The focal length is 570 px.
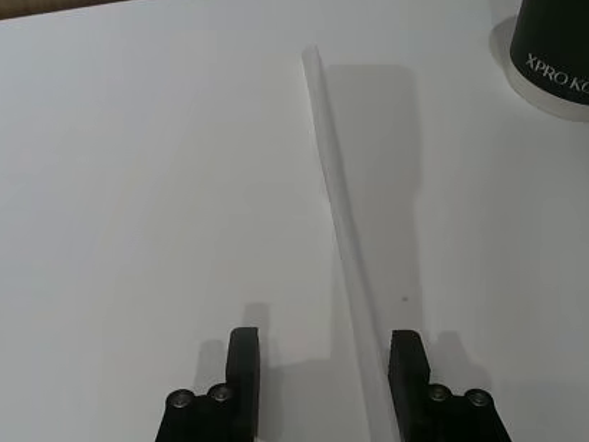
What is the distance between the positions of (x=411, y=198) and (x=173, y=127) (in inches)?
4.11

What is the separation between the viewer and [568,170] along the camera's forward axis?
0.764 ft

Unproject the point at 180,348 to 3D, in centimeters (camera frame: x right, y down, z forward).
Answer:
(-3.6, 4.0, 17.8)

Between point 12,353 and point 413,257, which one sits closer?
point 12,353

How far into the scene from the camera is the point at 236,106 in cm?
25.2

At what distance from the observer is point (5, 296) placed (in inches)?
7.42

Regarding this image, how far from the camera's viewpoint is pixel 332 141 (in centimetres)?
23.8

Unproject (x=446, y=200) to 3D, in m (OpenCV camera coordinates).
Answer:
(0.059, -0.008, 0.219)

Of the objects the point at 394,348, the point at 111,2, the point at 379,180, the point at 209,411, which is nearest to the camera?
the point at 209,411

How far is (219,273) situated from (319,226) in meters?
0.04

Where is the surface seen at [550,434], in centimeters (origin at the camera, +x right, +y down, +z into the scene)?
(7.8, 6.5, 16.6)

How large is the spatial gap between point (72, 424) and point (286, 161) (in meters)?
0.12

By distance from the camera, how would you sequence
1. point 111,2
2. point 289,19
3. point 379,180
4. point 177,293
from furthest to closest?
point 111,2
point 289,19
point 379,180
point 177,293

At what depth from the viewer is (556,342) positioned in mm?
181

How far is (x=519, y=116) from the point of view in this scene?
0.26 metres

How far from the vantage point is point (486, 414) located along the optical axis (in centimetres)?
14.3

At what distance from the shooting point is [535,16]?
244 millimetres

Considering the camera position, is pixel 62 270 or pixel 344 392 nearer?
pixel 344 392

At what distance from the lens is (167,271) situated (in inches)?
7.53

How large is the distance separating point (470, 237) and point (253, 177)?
86 mm

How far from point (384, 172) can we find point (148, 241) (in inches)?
3.75

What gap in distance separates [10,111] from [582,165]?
24.5 cm
